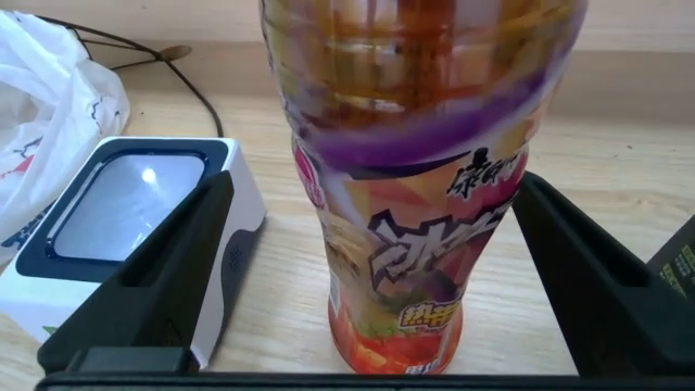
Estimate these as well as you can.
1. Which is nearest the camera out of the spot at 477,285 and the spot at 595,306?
the spot at 595,306
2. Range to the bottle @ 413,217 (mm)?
about 75 millimetres
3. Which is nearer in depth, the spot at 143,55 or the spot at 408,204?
the spot at 408,204
